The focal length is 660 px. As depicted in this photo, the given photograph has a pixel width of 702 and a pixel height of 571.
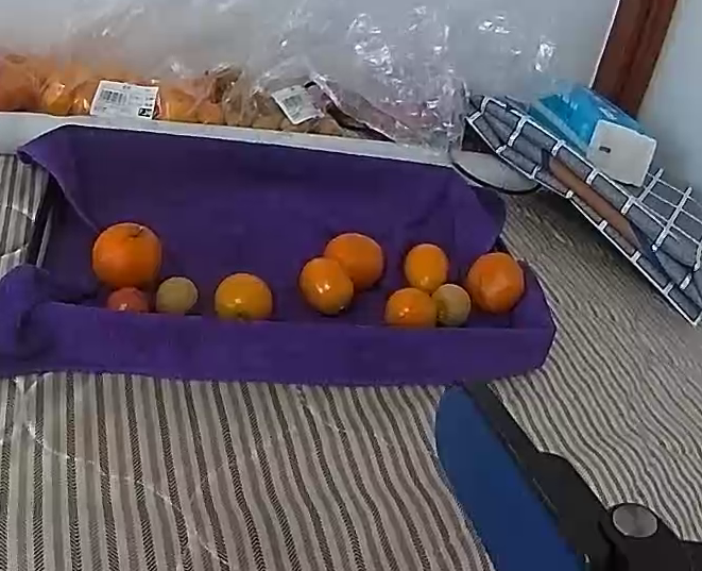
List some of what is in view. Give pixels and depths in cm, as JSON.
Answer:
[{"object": "table", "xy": [202, 530], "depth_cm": 28.3}, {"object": "oranges", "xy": [127, 255], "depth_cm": 36.4}, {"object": "purple towel", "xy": [255, 211], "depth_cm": 48.1}]

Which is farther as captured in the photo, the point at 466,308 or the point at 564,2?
the point at 564,2

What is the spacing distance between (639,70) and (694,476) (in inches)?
23.32

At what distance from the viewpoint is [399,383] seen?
391mm

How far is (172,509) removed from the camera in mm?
286

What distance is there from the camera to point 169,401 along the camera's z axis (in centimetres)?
33.5

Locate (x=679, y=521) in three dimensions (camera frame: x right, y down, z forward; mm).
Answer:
(216, 151, 361)

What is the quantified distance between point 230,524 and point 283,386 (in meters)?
0.097

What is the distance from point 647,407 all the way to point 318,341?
260 mm

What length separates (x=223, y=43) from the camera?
57.9 cm

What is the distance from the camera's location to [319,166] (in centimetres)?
51.8

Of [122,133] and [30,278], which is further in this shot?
[122,133]

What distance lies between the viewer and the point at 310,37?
0.589m

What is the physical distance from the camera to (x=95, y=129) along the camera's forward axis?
0.457 meters

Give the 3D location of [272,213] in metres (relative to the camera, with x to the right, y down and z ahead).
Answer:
(-0.059, -0.054, 0.486)

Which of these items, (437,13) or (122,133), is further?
(437,13)

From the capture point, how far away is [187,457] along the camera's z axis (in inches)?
12.28

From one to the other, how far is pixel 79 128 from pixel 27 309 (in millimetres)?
203
